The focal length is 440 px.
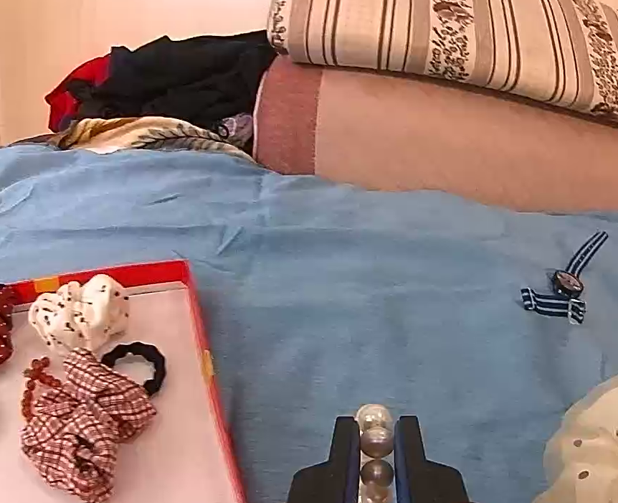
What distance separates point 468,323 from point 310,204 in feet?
0.891

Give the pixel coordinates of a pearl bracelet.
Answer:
[373,481]

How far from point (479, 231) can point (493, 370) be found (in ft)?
0.830

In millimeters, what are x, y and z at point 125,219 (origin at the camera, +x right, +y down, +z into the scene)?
(-226, -45, 508)

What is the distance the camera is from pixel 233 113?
747mm

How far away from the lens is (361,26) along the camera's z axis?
1.900ft

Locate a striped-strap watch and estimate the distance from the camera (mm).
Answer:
(563, 283), 431 mm

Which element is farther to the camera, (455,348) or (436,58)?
(436,58)

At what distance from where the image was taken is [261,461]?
24.6 cm

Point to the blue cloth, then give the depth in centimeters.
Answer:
[352,281], 42.1 centimeters

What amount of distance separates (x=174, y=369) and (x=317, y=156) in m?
0.457

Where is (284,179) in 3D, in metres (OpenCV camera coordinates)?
(-0.038, -0.107, 0.646)

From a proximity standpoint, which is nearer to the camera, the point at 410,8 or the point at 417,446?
the point at 417,446

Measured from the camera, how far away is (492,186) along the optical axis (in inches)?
26.21

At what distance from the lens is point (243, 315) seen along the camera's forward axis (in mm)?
367

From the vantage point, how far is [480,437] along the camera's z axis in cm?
26.7

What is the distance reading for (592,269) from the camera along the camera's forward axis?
48.4 centimetres

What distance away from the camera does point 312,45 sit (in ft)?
1.981

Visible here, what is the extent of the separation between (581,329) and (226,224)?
40.3cm

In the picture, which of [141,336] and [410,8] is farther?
[410,8]
